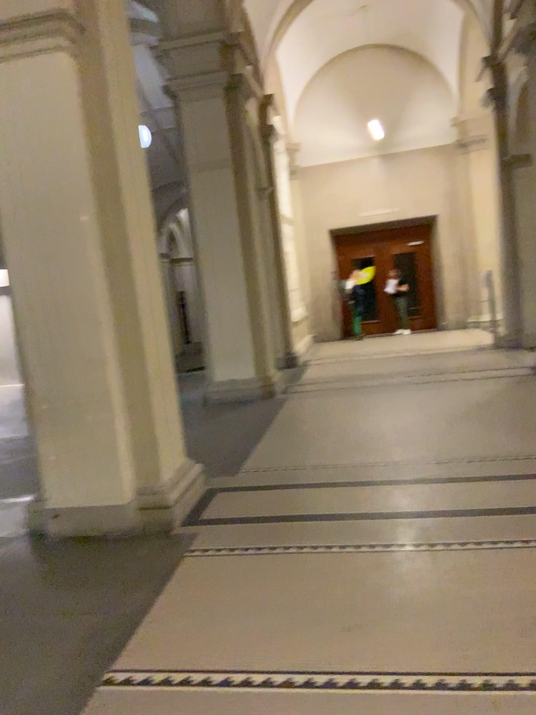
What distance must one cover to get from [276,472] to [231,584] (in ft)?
5.61

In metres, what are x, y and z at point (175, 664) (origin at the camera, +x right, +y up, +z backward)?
(-0.38, -1.26, -2.43)

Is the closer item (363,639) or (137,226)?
(363,639)

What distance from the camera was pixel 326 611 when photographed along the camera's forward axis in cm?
270

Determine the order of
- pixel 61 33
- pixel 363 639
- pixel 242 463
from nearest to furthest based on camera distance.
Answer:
pixel 363 639 < pixel 61 33 < pixel 242 463

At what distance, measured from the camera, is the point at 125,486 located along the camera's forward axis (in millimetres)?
3904

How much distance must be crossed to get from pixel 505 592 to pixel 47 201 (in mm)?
3311

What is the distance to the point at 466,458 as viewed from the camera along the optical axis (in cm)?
457

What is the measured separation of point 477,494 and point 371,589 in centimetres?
137

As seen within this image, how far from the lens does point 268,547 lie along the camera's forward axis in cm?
344

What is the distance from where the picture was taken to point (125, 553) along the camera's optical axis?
11.9 feet

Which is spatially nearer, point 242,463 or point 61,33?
point 61,33

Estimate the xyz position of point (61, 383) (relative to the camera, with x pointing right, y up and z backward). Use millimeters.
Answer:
(-1324, -174, -3814)

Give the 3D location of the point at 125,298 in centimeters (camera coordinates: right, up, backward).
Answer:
(-95, 37, -395)

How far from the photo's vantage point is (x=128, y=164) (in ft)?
12.7

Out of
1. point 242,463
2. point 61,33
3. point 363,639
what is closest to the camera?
point 363,639

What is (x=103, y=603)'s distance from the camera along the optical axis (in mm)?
3043

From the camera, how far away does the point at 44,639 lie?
277 cm

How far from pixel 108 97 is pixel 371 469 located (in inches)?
125

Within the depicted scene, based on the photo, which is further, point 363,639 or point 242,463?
point 242,463

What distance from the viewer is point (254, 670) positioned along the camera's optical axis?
2.35m

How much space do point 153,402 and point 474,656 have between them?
2585mm

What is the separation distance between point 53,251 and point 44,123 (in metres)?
0.77
